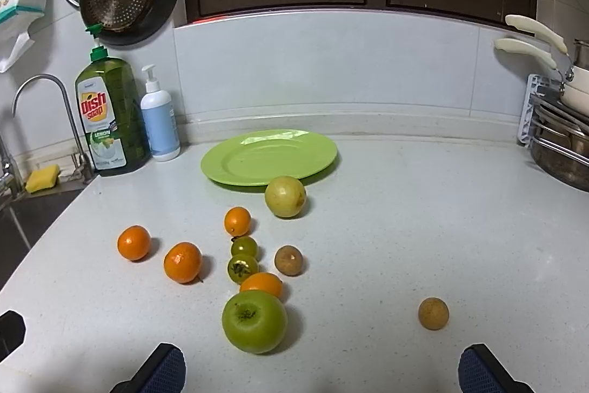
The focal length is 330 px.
Looking at the green apple at (252, 317), how wide is it? Answer: 0.05 metres
Which is further off, the green apple at (252, 317) or the small orange at (183, 258)? Answer: the small orange
Work out how far the green plate at (255, 158) is from the small orange at (183, 258). Answer: 0.29 metres
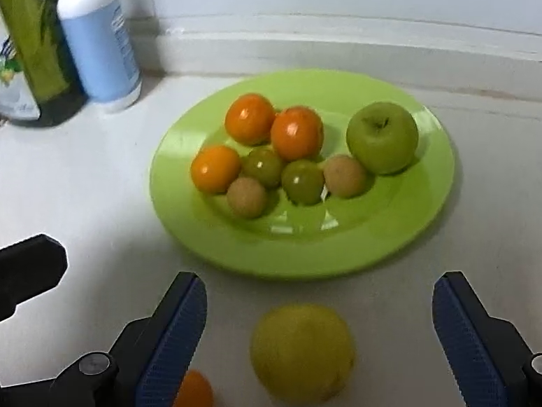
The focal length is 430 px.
Which is further off, the large yellow-green fruit or the green apple at (381, 136)? Answer: the green apple
Work out how far the soap bottle at (89, 7) is from the large yellow-green fruit at (303, 352). Answer: 0.33 metres
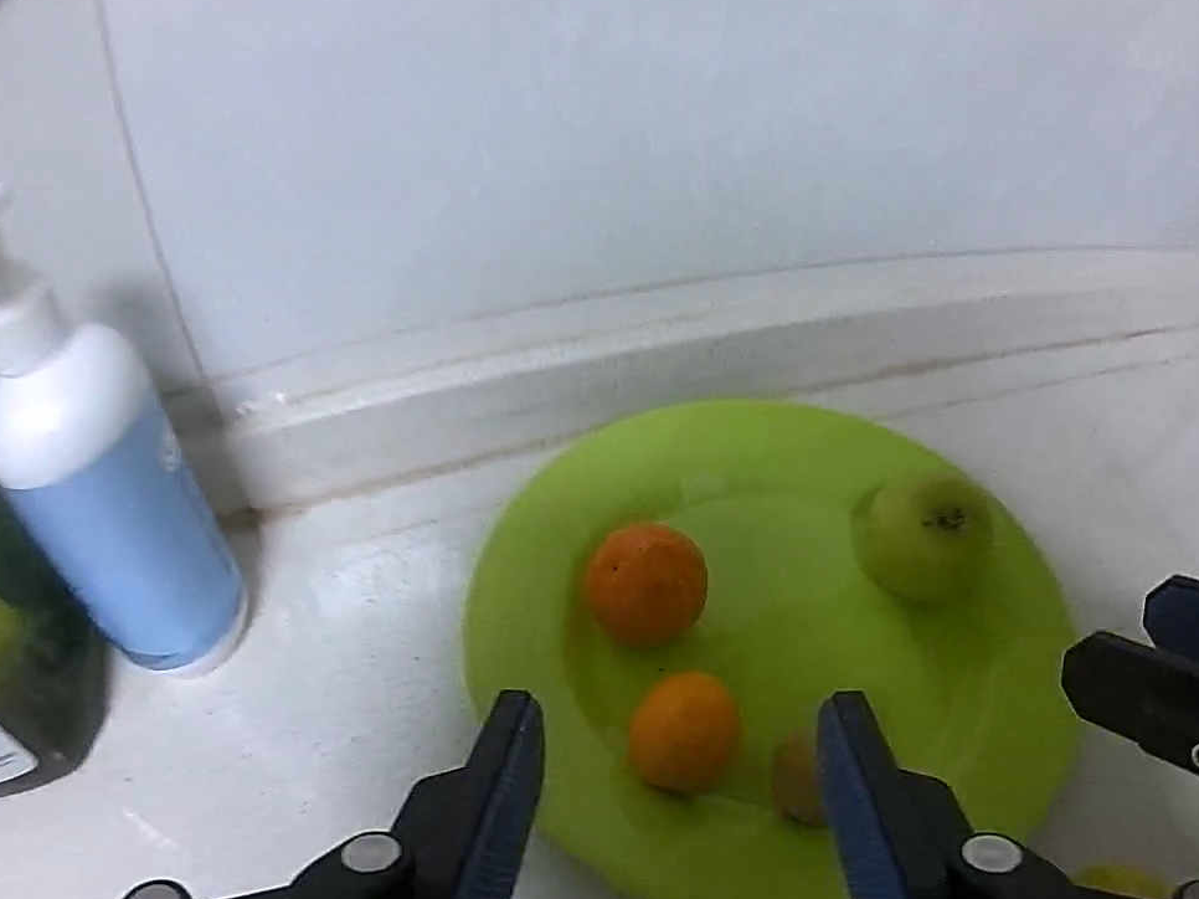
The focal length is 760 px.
Which is further off, the green apple at (920, 533) or the green plate? Answer: the green plate
Work out how far the green plate at (767, 483) is from the green apple at (920, 533). Answer: 0.08 metres
